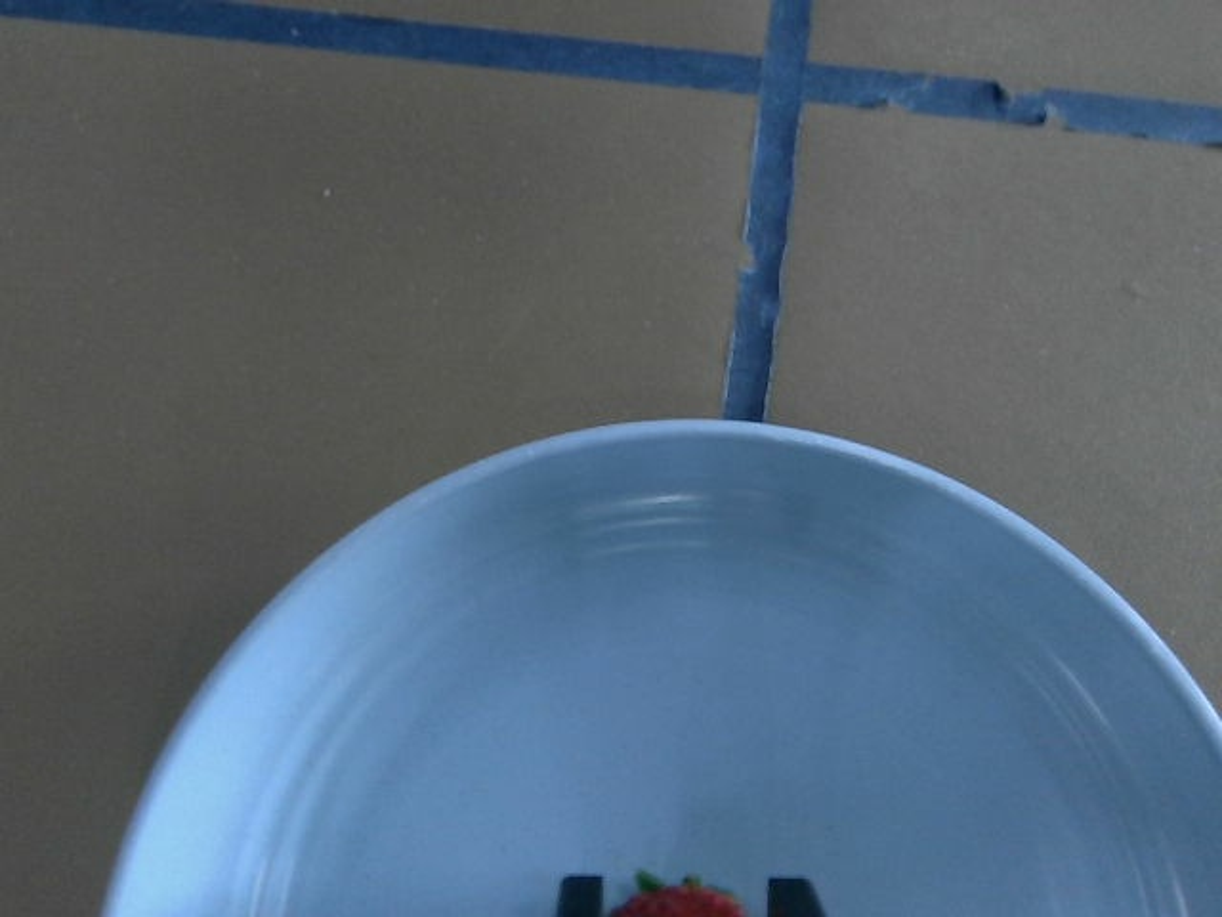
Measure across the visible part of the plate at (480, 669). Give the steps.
Real size ≈ 18.0 cm
Opposite edges: (216, 669), (1184, 669)
Size in pixels = 1184 - 216 = 968 px
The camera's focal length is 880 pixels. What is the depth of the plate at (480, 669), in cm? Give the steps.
Distance from the camera = focal length * real size / size in pixels = 880 * 18.0 / 968 = 16.4 cm
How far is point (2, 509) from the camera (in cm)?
18.7
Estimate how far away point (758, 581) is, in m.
0.176
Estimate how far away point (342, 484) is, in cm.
18.5
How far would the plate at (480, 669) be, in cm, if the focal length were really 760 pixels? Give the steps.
Distance from the camera = focal length * real size / size in pixels = 760 * 18.0 / 968 = 14.1 cm
